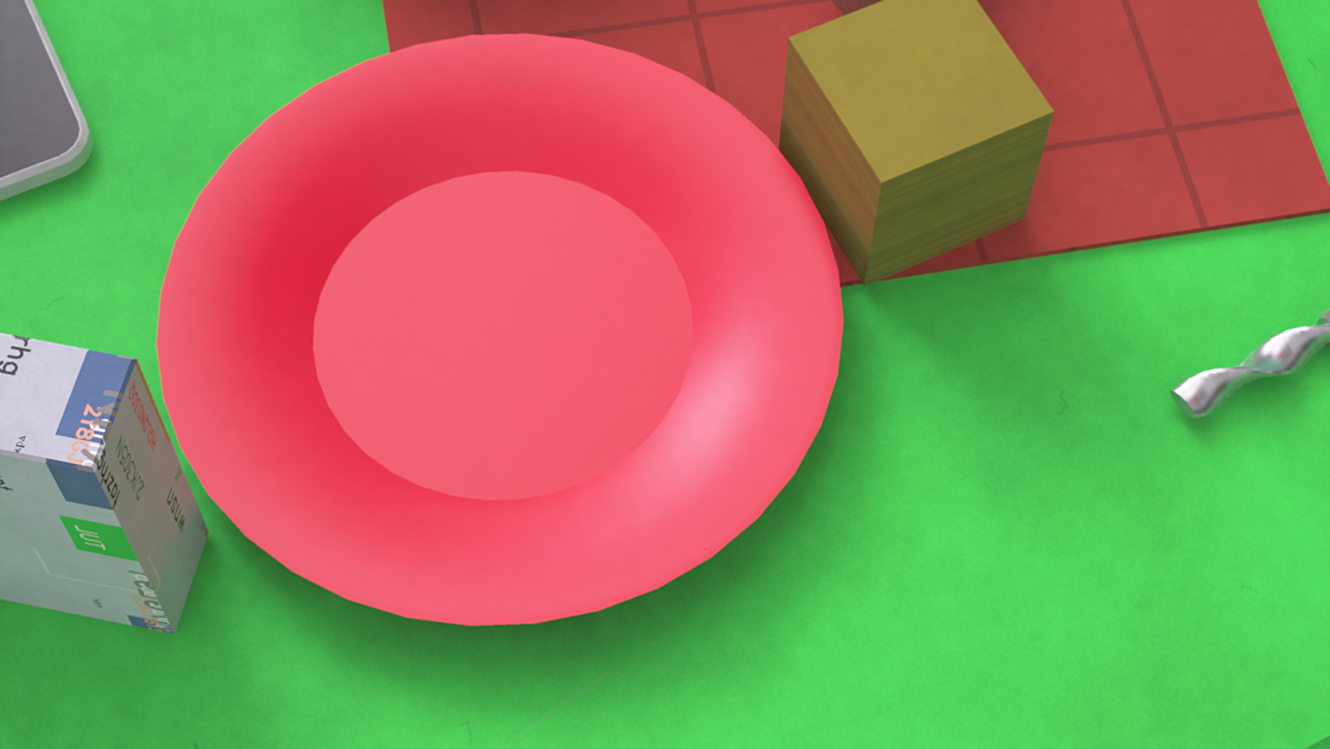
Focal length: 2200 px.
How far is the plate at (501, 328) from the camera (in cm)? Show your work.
Physical span: about 16.8 cm
Endpoints: (156, 342), (842, 316)
Span in the image = sqrt((842 - 156)^2 + (342 - 316)^2) = 686 px
Depth = focal length * physical span / span in the image = 2200 * 16.8 / 686 = 53.9 cm
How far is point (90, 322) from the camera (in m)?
0.560
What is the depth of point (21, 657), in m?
0.516
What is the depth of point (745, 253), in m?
0.556
